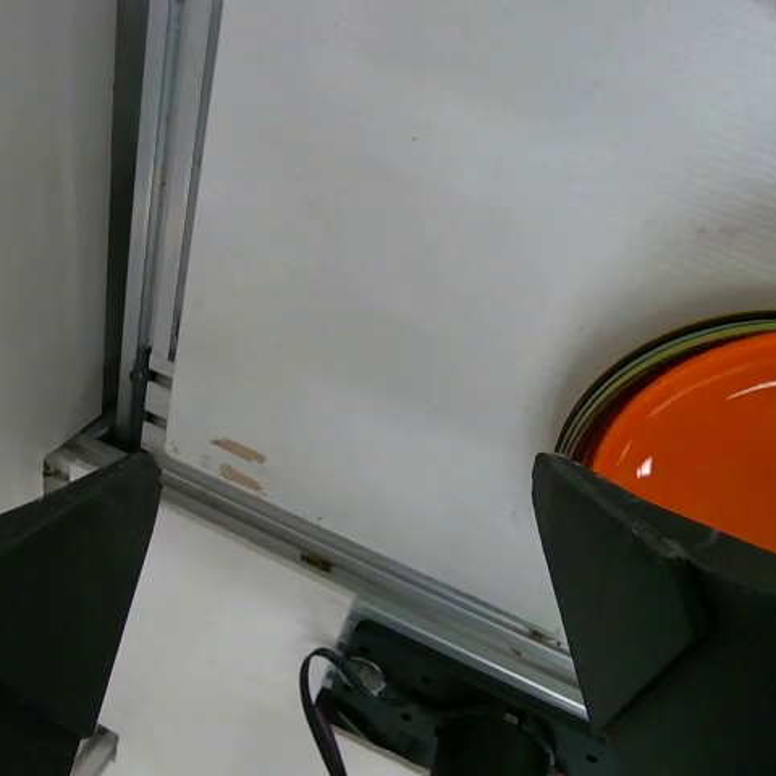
(1) can u tell if the orange plate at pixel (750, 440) is left or right of gripper
[1] right [2] left
Solution: [1]
(2) What is the depth value of the orange plate?
[1] 490 mm [2] 234 mm
Solution: [2]
